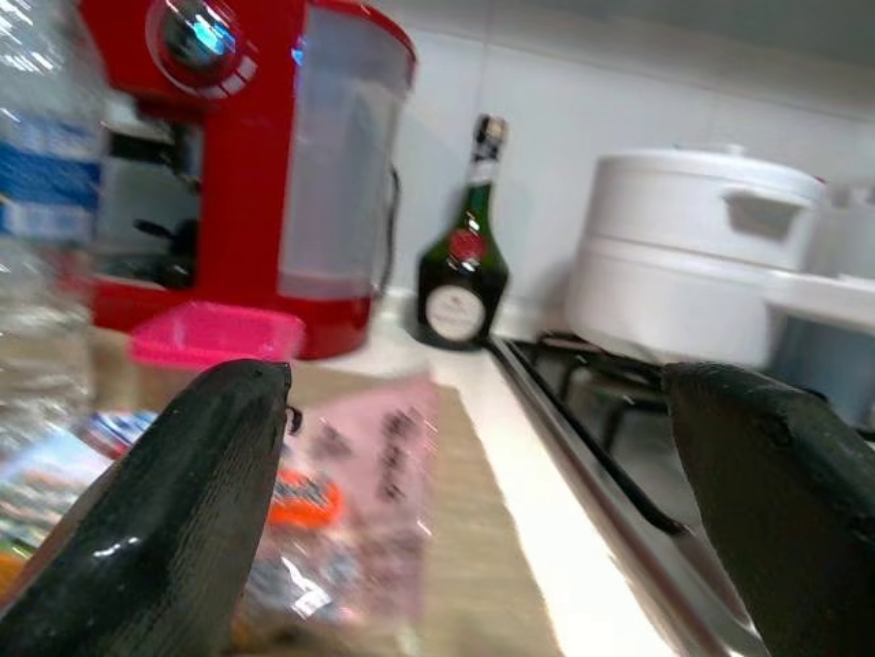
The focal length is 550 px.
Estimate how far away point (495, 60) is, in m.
0.622
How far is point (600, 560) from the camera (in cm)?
24.6
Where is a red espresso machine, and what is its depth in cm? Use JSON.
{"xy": [293, 88], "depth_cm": 41.3}
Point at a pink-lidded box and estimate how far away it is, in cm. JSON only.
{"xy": [196, 336], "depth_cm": 24.3}
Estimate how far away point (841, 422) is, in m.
0.068
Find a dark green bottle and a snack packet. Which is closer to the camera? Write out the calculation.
Dark green bottle: pixel (462, 267), depth ~ 55.7 cm
Snack packet: pixel (342, 550), depth ~ 15.7 cm
Depths: 15.7 < 55.7
Closer to the camera: snack packet
